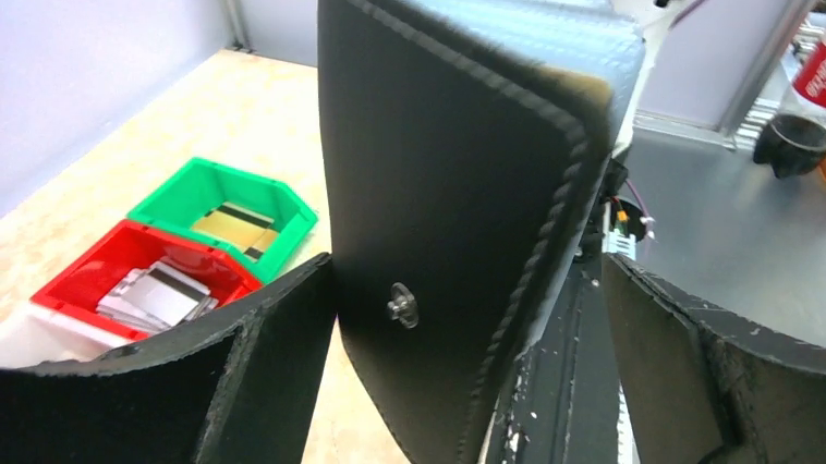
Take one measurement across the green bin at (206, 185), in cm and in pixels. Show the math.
Actual span ≈ 18.5 cm
Opposite edges: (166, 182), (299, 245)
Apparent span = √((299 - 166)² + (245 - 182)²) = 147 px
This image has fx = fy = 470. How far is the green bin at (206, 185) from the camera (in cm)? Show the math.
Distance from the camera = focal length × actual span / apparent span = 470 × 18.5 / 147 = 59.1 cm
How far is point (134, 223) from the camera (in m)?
0.54
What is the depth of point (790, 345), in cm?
7.8
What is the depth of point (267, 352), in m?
0.10
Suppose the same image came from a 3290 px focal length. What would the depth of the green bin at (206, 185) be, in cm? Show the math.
Distance from the camera = focal length × actual span / apparent span = 3290 × 18.5 / 147 = 414.0 cm
